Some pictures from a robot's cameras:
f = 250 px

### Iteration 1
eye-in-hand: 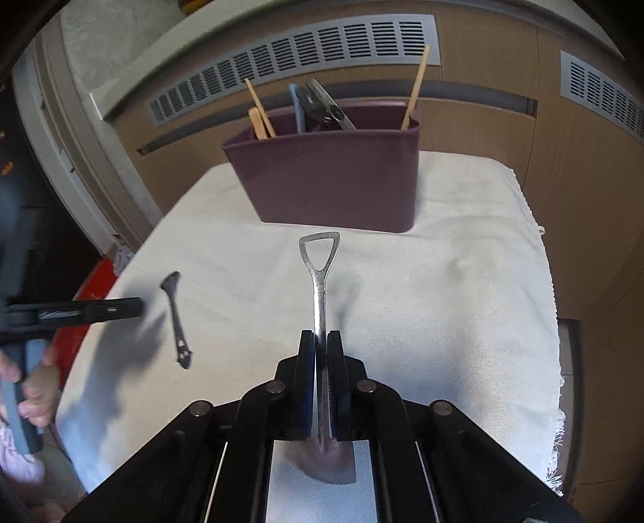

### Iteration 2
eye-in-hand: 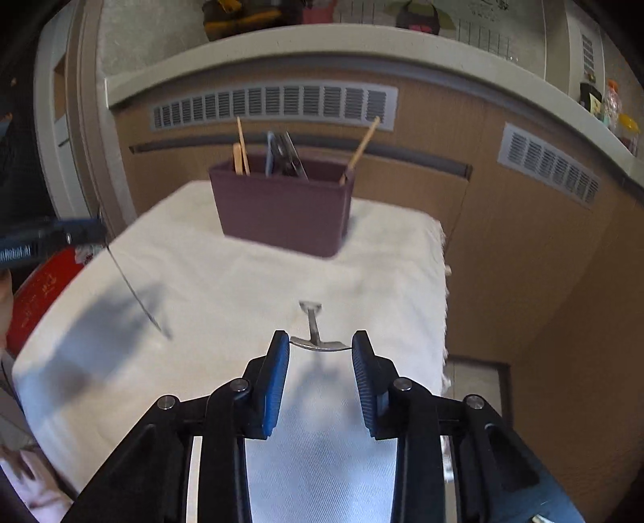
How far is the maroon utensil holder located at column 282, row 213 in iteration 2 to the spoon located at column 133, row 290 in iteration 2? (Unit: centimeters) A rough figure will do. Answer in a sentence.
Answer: I'd say 23 cm.
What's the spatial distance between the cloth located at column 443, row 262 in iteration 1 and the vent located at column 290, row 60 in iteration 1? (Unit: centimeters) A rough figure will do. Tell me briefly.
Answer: Straight line: 35 cm.

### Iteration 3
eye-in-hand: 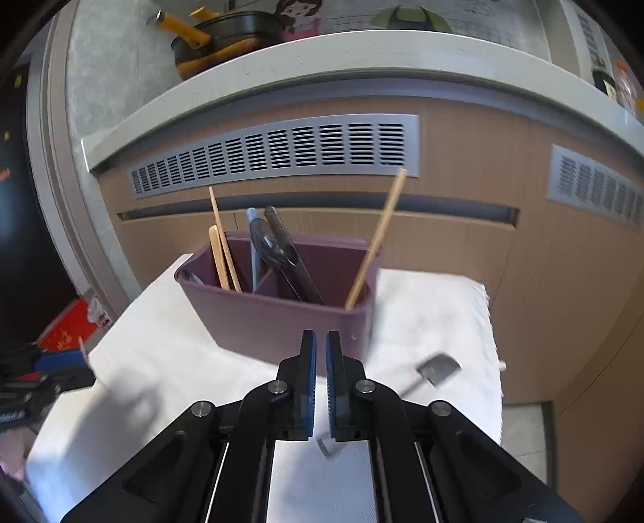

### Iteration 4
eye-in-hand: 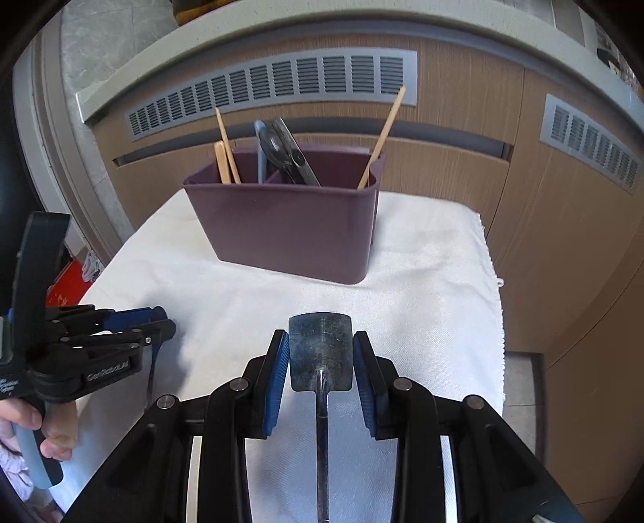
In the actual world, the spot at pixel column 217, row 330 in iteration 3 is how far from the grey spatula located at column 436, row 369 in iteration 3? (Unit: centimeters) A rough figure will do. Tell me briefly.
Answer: 23 cm or so.
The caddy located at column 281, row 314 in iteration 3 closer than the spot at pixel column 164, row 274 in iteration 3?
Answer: Yes
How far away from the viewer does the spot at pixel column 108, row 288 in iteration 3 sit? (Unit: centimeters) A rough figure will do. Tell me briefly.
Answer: 55 cm, roughly.
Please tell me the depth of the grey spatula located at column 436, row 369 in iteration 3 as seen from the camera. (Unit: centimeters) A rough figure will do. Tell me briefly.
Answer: 21 cm, roughly.
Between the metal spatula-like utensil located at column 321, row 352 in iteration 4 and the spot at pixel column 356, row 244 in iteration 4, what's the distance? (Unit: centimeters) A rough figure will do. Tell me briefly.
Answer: Close to 11 cm.
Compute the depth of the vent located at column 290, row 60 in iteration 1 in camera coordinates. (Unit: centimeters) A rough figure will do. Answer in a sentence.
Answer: It's 27 cm away.
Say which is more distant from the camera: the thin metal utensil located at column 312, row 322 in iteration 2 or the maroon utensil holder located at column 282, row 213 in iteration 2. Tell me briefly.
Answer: The maroon utensil holder, by depth.
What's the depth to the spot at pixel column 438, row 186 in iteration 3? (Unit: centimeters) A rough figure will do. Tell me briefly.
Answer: 28 cm.
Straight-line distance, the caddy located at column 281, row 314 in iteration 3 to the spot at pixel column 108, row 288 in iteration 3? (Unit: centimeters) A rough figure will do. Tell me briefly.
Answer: roughly 71 cm
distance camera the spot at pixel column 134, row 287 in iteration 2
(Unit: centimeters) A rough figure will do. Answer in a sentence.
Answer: Its depth is about 27 cm.
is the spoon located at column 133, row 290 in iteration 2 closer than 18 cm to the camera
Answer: No
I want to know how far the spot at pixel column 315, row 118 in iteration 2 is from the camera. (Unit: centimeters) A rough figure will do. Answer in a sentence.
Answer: Its depth is about 38 cm.
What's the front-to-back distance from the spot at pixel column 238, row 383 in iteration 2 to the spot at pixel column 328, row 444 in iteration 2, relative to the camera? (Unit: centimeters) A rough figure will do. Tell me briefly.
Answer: Around 9 cm deeper.
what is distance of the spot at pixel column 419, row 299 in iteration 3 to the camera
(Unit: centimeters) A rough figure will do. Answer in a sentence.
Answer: The spot at pixel column 419, row 299 in iteration 3 sits about 30 cm away.
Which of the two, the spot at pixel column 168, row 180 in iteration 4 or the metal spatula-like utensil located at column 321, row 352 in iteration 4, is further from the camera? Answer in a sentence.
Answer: The spot at pixel column 168, row 180 in iteration 4 is further.
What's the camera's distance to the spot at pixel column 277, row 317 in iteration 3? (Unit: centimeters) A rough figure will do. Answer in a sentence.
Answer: It's 19 cm away.
